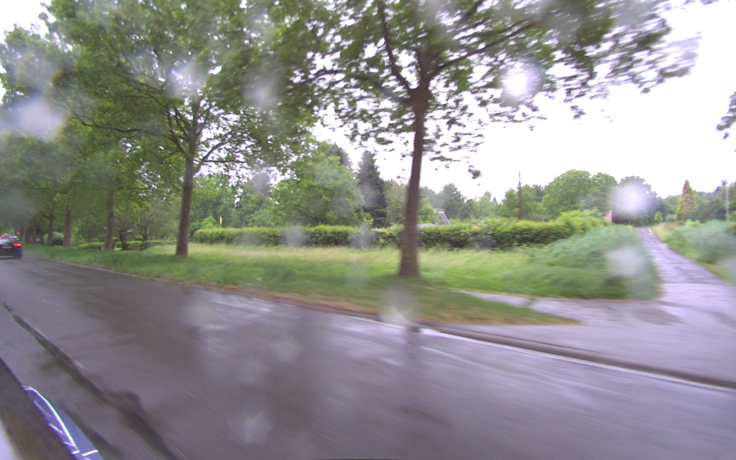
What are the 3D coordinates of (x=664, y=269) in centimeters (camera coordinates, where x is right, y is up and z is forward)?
(1050, -138, 1329)

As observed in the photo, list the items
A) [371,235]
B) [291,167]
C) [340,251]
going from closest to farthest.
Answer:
[291,167] → [340,251] → [371,235]

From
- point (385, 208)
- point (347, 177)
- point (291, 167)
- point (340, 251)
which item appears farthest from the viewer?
point (385, 208)

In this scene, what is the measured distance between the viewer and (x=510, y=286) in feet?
48.4

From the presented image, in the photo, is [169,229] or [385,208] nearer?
[169,229]

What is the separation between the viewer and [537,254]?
19.8m

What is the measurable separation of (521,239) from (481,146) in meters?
12.9

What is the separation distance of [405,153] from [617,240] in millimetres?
14919

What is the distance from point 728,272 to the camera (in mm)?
17934

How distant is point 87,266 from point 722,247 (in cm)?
3365

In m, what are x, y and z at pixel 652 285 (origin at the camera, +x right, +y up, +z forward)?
(10.14, -1.93, 13.37)

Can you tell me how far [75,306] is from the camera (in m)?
8.54

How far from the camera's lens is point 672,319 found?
29.8ft

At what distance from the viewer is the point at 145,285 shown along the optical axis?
12006mm

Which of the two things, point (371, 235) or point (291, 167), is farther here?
point (371, 235)

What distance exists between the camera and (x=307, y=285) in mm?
9282

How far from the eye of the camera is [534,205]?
48.1 m

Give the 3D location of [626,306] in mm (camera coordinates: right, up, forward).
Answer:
(7569, -2182, 10973)

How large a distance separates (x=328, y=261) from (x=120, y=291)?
1539 centimetres

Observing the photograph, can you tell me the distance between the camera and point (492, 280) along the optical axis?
55.9 ft

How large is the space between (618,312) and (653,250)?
5.75 m

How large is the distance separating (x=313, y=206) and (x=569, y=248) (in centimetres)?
2719

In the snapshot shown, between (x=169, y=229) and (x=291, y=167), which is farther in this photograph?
(x=169, y=229)
